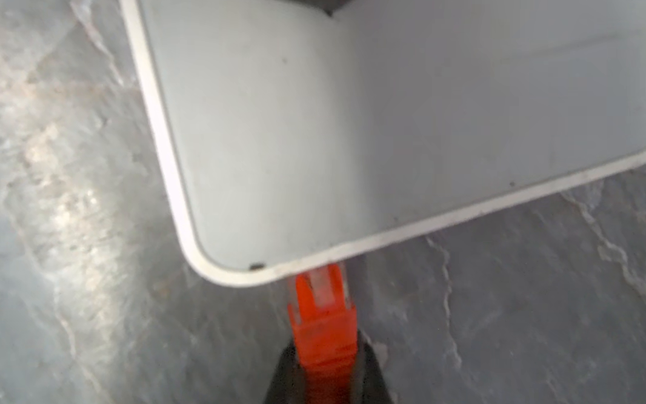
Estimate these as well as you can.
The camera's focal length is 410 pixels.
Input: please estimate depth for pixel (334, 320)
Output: around 8.8 cm
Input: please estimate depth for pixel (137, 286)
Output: around 9.2 cm
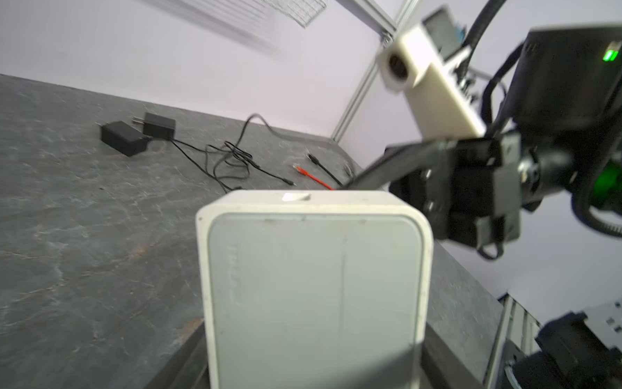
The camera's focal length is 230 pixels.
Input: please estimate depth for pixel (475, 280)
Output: around 61.3 cm
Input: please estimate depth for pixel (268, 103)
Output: around 70.0 cm
